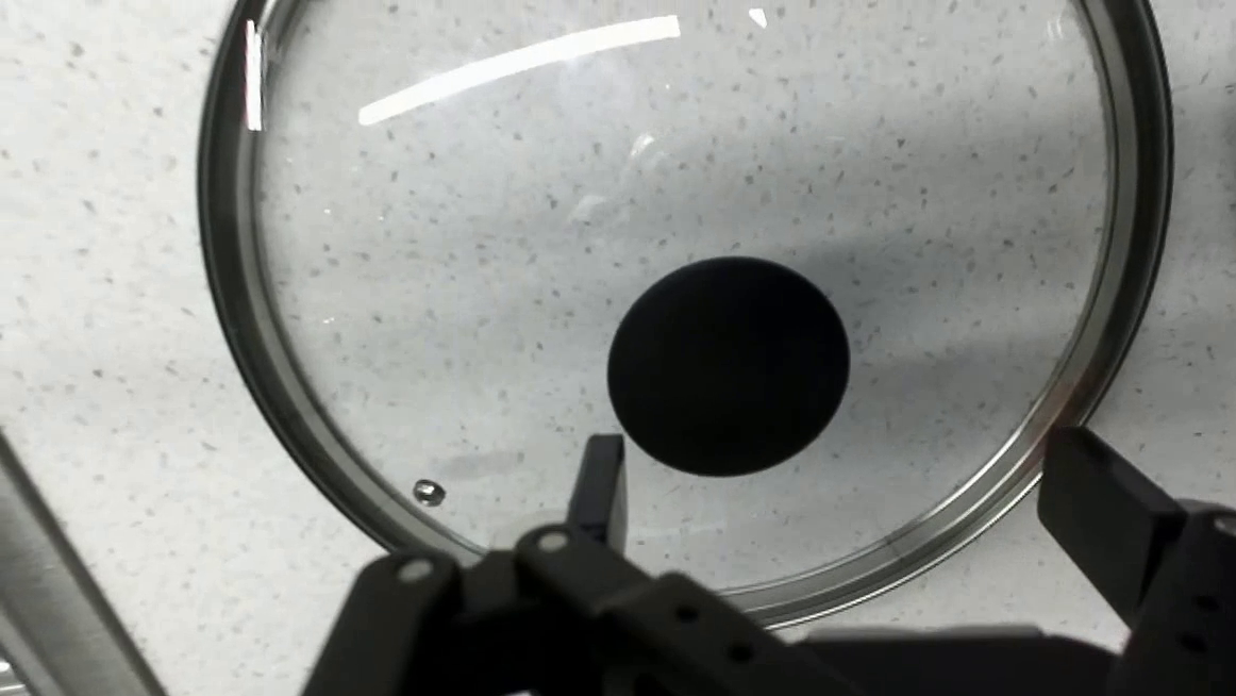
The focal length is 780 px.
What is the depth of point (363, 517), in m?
0.257
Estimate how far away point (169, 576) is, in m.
0.279
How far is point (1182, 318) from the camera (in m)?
0.266
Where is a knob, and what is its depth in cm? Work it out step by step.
Location: (729, 367)
Opposite edges: (607, 366), (849, 366)
Apparent size = 849 - 607 = 242 px
Real size: about 5.7 cm
Depth = focal length * real size / apparent size = 780 * 5.7 / 242 = 18.4 cm
